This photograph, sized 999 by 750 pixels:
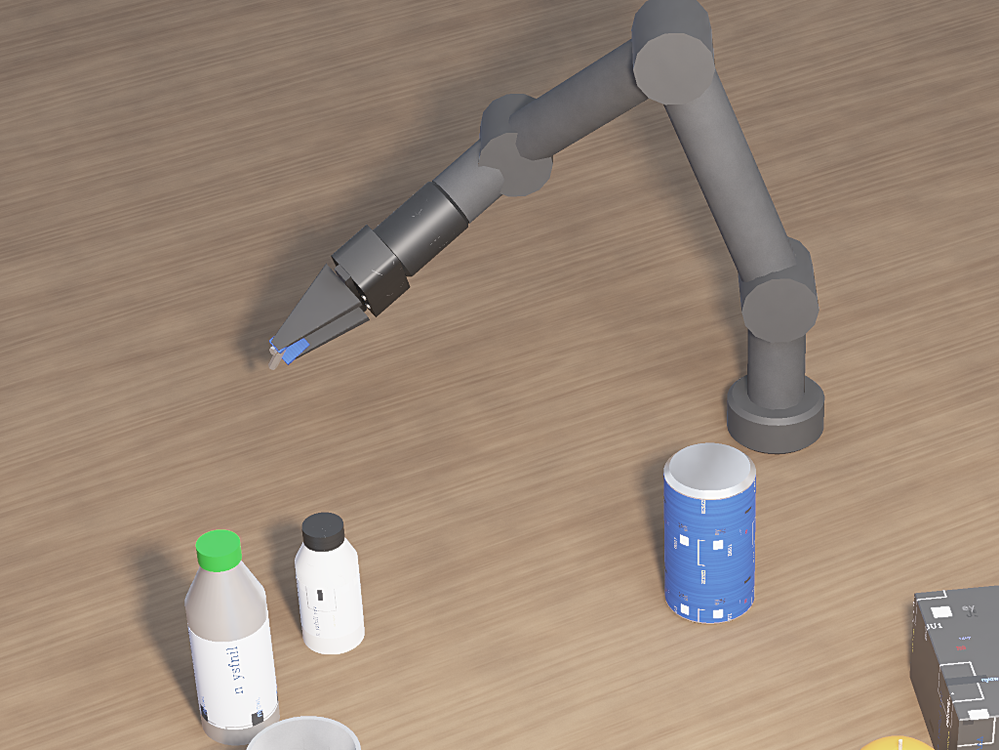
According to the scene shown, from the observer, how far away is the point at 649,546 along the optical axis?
203.4cm

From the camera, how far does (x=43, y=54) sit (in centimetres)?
275.6

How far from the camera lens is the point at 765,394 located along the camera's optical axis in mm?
2109

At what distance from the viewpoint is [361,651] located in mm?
1946

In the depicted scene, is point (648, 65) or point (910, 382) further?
point (910, 382)

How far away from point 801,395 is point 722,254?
28.7 cm

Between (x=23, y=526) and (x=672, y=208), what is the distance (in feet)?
2.277

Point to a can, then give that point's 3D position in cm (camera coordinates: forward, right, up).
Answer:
(709, 533), at (190.2, 15.0, -11.3)

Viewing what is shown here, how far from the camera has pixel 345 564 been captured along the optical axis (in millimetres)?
1910

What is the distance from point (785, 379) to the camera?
6.886 ft

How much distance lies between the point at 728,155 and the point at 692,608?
13.28 inches

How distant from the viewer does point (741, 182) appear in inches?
78.80

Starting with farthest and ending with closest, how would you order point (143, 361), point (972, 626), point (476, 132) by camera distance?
point (476, 132), point (143, 361), point (972, 626)

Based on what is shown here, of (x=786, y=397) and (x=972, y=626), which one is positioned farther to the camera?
(x=786, y=397)

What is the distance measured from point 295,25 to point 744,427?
88.0 centimetres

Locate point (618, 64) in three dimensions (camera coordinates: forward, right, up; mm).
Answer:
(1982, 88, 230)

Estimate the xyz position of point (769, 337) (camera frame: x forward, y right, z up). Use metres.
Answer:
(2.065, 0.209, 0.029)

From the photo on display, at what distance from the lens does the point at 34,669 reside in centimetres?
194.6
